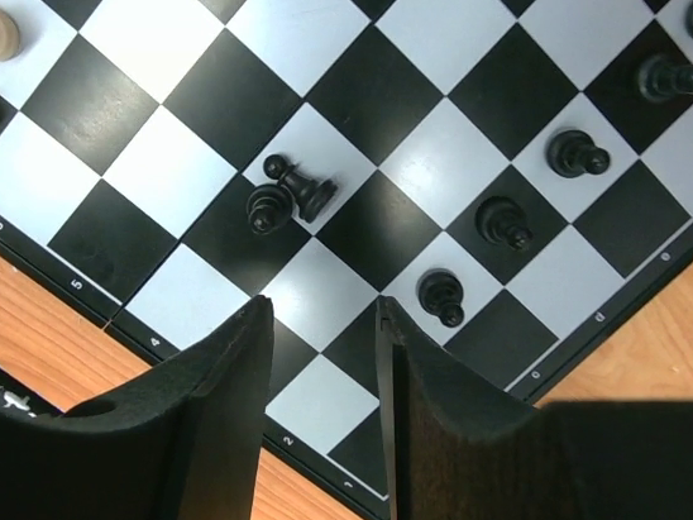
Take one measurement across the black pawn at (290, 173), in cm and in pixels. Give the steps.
Actual size ≈ 2.4 cm
Opposite edges: (272, 155), (323, 206)
Size in pixels = √((323 - 272)² + (206 - 155)²) = 72 px
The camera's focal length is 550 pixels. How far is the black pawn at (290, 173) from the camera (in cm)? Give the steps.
Depth = focal length · actual size / size in pixels = 550 · 2.4 / 72 = 18.3 cm
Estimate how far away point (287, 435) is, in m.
0.21
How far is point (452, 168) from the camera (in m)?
0.18
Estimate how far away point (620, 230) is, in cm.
19.0
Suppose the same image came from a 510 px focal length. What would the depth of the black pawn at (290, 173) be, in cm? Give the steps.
Depth = focal length · actual size / size in pixels = 510 · 2.4 / 72 = 17.0 cm
